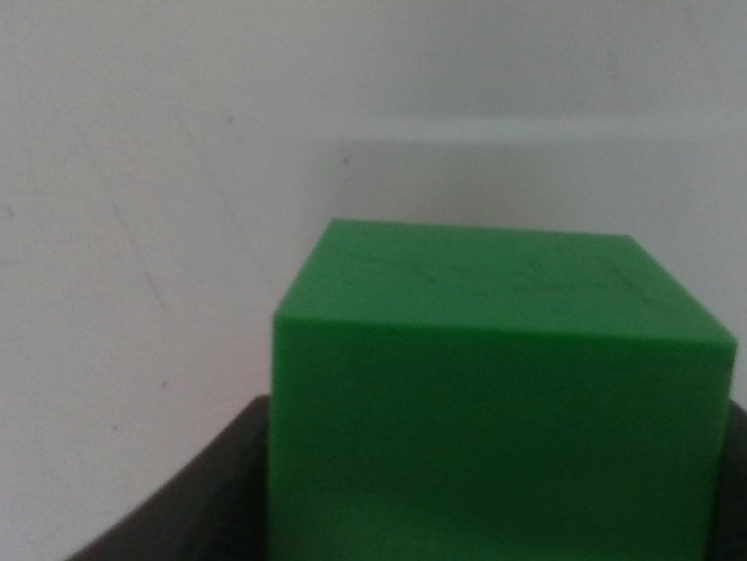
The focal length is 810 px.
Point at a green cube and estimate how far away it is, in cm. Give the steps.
Position in the image: (502, 361)
Edge pixels: (273, 389), (726, 408)
Size in the image = √((726 - 273)² + (408 - 389)²) = 453 px
Physical size ≈ 5.4 cm
Depth = focal length × physical size / size in the image = 810 × 5.4 / 453 = 9.7 cm
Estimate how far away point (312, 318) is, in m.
0.093
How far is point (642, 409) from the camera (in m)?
0.097
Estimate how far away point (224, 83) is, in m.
0.198
